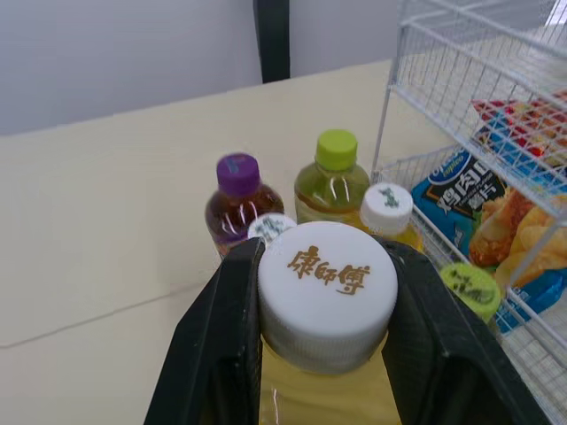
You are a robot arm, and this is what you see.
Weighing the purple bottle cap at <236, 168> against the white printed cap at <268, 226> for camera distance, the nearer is the white printed cap.
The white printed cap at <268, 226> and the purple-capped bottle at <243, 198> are 0.052 m apart.
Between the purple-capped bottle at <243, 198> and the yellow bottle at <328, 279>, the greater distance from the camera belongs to the purple-capped bottle.
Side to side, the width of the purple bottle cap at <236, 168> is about 0.028 m.
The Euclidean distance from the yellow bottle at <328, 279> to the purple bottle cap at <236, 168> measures 0.171 m.
